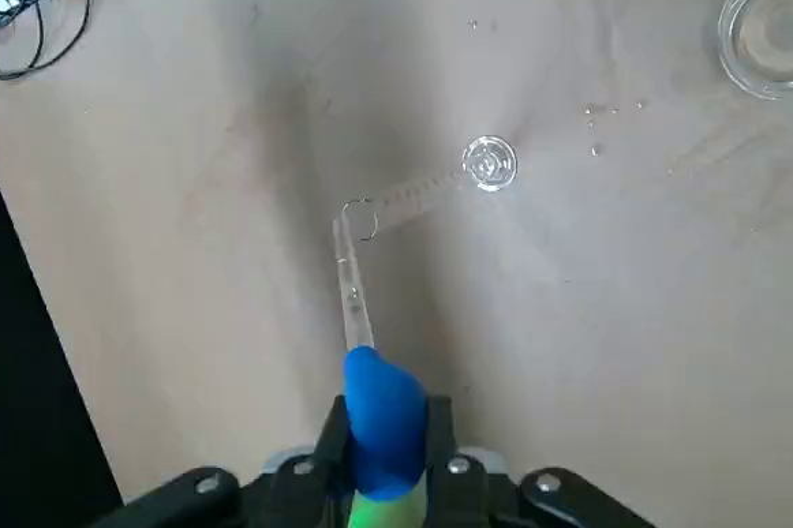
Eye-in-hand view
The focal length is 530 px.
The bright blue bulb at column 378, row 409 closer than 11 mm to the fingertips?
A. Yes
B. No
B
